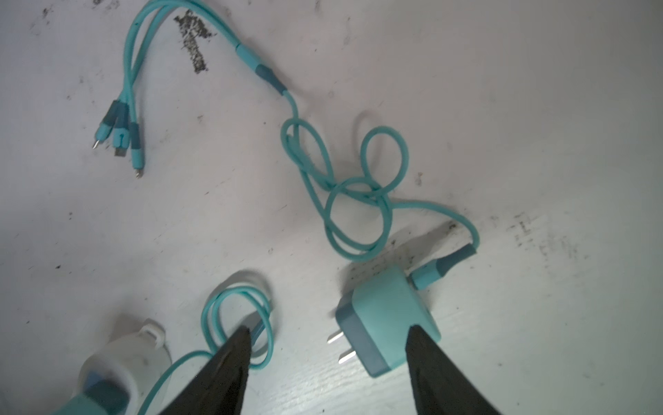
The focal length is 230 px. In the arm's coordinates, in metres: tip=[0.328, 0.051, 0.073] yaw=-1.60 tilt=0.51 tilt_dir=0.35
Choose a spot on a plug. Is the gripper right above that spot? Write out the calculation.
Plug: pixel (378, 312)
Spot straight below the gripper: (347, 284)
Gap right in the picture ≈ 0.020 m
Gap up in the picture ≈ -0.005 m
Picture right, in the arm's axes = (cos(yaw), sin(yaw)) = (cos(-1.60), sin(-1.60)) = (-0.029, -1.000)
Picture up, in the arm's axes = (-sin(yaw), cos(yaw)) = (1.000, -0.029)
Move = gap right · picture right + gap up · picture up = 0.020 · (-0.029, -1.000) + (-0.005) · (1.000, -0.029) = (-0.006, -0.020) m
Target = tip + move = (0.328, 0.051) + (-0.006, -0.020) = (0.322, 0.031) m
Length of the move = √((-0.006)² + (-0.020)²) = 0.021 m
Lined up (within 0.02 m)? 0.021 ≥ 0.02, so no
